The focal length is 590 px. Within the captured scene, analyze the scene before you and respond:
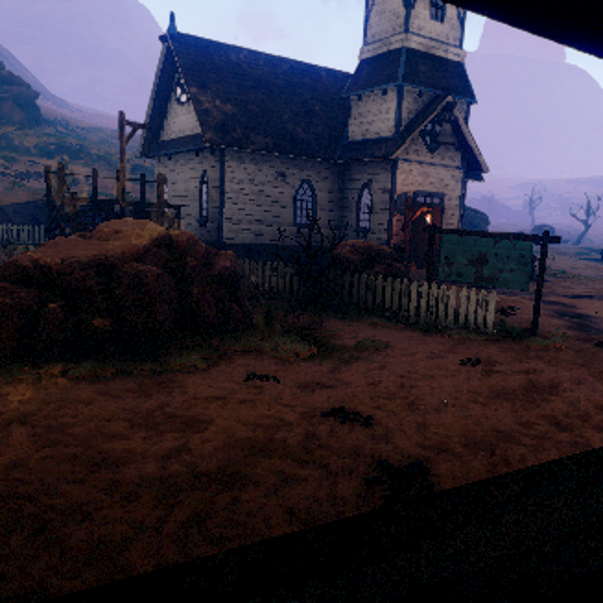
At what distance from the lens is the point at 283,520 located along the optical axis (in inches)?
182

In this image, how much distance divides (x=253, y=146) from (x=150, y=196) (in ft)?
71.5

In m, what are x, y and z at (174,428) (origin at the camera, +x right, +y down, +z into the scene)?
(-1.35, 1.38, 6.56)

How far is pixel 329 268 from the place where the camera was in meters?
16.1

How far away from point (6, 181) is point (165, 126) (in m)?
14.3

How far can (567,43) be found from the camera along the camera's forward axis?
3077mm

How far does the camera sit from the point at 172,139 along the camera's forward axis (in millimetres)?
31223

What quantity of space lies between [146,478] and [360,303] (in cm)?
1001

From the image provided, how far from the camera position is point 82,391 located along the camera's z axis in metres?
7.77

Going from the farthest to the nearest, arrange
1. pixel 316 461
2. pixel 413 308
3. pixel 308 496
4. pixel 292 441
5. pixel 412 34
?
pixel 412 34, pixel 413 308, pixel 292 441, pixel 316 461, pixel 308 496

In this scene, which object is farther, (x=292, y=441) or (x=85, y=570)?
(x=292, y=441)

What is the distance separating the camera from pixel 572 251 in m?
58.8

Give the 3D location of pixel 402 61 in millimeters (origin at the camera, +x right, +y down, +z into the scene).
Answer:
(4248, -9876, 24378)

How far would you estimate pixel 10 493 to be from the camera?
5044mm

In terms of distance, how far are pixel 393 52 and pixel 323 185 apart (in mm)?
6496

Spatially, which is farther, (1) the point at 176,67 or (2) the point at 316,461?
(1) the point at 176,67

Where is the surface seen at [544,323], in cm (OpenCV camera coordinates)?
(626, 57, 1451)

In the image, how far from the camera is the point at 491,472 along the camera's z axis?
5.63 m

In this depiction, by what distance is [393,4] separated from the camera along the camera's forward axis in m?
25.3

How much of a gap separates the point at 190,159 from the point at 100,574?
26.7 meters

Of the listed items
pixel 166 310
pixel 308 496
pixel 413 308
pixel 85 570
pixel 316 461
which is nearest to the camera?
pixel 85 570

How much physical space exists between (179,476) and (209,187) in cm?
2268

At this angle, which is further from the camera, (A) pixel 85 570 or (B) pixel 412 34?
(B) pixel 412 34
